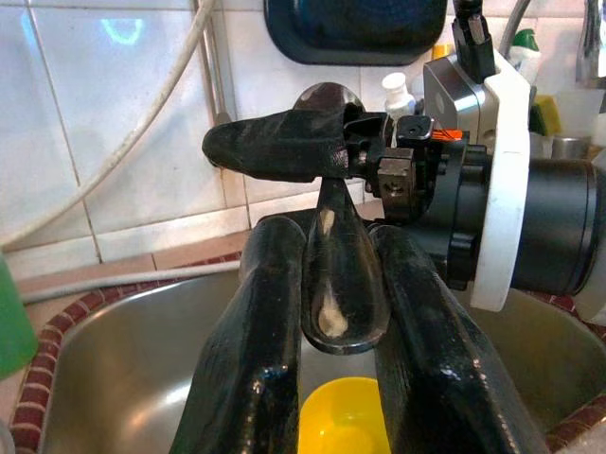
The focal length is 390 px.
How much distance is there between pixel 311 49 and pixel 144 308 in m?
0.365

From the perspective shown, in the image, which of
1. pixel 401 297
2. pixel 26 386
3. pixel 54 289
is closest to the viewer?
pixel 401 297

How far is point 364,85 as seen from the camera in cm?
55.6

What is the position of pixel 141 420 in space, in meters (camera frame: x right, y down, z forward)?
(-0.167, 0.199, 0.393)

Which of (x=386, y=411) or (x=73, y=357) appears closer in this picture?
(x=386, y=411)

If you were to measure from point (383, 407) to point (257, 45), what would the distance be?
48.1 centimetres

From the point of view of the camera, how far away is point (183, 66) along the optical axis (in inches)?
14.61

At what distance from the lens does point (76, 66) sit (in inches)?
15.63

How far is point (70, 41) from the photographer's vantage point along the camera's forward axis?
390 mm

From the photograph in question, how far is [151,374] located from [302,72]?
41.3cm

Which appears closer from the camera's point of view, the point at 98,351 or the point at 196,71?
the point at 98,351

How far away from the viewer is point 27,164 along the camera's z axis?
398mm

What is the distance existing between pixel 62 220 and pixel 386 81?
413 millimetres

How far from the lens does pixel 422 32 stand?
526mm

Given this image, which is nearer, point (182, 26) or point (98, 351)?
point (98, 351)

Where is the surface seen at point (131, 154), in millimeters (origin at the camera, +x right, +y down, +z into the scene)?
(-199, -86, 440)

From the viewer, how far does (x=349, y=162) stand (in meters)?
0.122

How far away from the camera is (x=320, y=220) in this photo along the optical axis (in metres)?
0.102

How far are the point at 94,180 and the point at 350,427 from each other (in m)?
0.367

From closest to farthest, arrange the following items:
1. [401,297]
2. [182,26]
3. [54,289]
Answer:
[401,297] → [54,289] → [182,26]

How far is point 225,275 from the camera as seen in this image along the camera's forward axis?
0.433 m

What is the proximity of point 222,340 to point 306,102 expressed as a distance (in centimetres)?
12.2

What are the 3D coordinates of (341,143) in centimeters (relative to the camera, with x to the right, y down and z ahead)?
(1.2, -2.6, 11.6)
